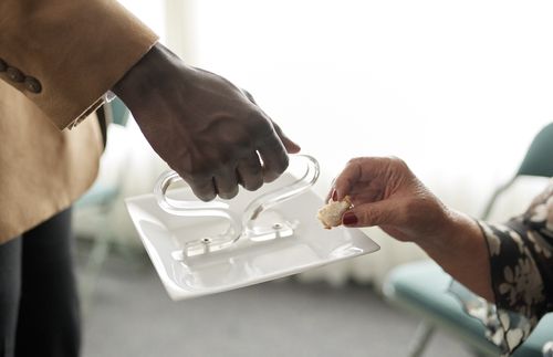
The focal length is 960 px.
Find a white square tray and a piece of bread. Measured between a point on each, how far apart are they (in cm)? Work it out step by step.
White square tray: at (243, 251), depth ≈ 98.3 cm
Piece of bread: at (333, 212), depth ≈ 96.7 cm
Difference in the image plane ≈ 9.9 cm
Depth difference = 98.3 − 96.7 = 1.6 cm
Straight-line distance = √(difference in the image plane² + depth difference²) = √(9.9² + 1.6²) = 10.0 cm
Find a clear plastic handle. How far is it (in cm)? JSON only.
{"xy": [231, 217], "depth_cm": 103.0}
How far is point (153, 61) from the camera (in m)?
0.870
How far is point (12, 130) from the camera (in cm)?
98.3
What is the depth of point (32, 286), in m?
1.127
